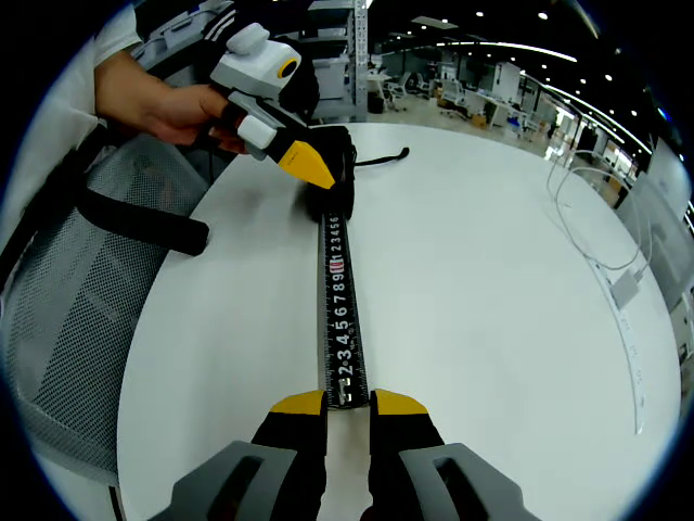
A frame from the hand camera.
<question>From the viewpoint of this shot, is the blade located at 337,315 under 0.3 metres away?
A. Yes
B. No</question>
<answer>A. Yes</answer>
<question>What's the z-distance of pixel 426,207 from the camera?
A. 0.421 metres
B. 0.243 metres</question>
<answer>B. 0.243 metres</answer>
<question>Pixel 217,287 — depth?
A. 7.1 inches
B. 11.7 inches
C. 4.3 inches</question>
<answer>A. 7.1 inches</answer>
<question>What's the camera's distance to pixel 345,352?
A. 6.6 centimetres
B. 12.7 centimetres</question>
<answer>B. 12.7 centimetres</answer>
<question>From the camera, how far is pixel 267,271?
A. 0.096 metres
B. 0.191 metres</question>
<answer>B. 0.191 metres</answer>
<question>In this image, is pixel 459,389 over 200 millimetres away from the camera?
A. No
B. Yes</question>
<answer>A. No</answer>
